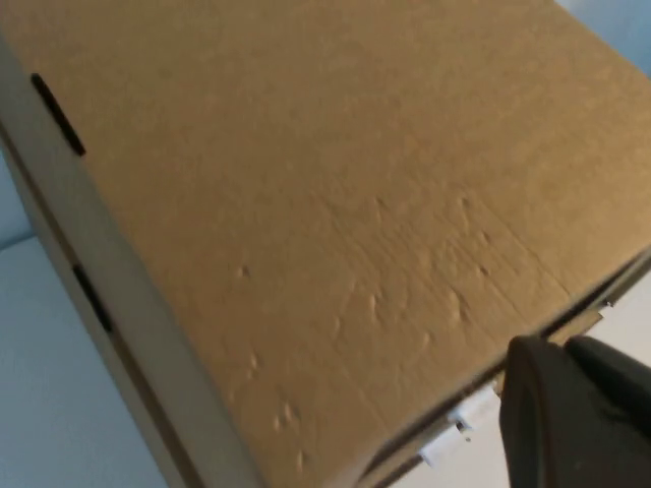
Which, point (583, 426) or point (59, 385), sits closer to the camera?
point (583, 426)

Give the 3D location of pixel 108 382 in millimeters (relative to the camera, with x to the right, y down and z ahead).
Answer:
(-147, 90, 418)

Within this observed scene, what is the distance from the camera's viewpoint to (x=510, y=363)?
115 millimetres

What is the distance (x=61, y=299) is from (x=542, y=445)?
0.425 meters

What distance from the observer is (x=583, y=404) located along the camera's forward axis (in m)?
0.090

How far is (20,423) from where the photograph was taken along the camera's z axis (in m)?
0.399

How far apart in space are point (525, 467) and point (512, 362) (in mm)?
19

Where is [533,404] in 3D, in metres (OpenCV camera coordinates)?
(0.032, 0.024, 0.096)

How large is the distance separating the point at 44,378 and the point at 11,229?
0.116 metres

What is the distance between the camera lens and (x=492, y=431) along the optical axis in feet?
1.450

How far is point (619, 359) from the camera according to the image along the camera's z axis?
0.350ft

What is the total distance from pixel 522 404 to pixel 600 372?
0.044 feet

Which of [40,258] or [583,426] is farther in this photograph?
[40,258]

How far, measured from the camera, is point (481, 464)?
430 mm

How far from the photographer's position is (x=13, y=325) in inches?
17.01

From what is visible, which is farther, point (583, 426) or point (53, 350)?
point (53, 350)

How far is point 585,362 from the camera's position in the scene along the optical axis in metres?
0.103

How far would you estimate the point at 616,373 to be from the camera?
0.324 ft

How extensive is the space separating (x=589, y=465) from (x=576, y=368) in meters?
0.029

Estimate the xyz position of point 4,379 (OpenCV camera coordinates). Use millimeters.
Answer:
(-213, 86, 412)
